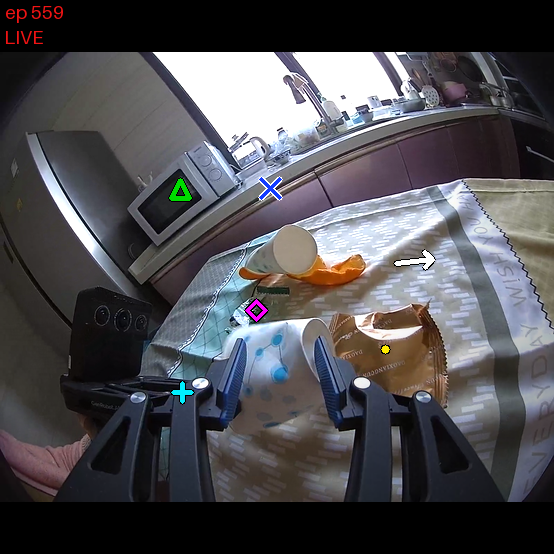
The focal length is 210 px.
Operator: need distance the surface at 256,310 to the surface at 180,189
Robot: The straight-line distance between the surface at 256,310 and the surface at 180,189 is 73.4 centimetres.
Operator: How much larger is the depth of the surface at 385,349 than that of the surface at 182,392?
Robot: Relative to the camera, the surface at 385,349 is deeper than the surface at 182,392 by 6.2 centimetres.
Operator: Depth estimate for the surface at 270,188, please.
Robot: As far as I can tell, the surface at 270,188 is 60.7 centimetres from the camera.
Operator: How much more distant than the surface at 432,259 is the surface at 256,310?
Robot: The surface at 256,310 is farther from the camera than the surface at 432,259 by 10.0 centimetres.
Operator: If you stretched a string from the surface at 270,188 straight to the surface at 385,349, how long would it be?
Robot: The surface at 270,188 and the surface at 385,349 sit about 60.5 centimetres from each other.
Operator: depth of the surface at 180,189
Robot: As far as I can tell, the surface at 180,189 is 73.4 centimetres from the camera.
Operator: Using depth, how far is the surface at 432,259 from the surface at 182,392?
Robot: The real-world distance between the surface at 432,259 and the surface at 182,392 is approximately 23.9 centimetres.
